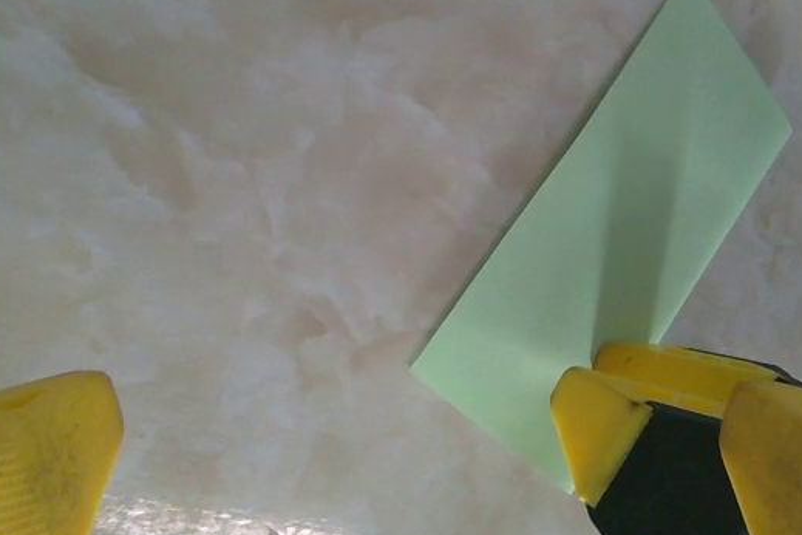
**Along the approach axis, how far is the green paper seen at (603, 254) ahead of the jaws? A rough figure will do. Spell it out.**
Fourteen centimetres.

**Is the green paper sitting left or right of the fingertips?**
Right.

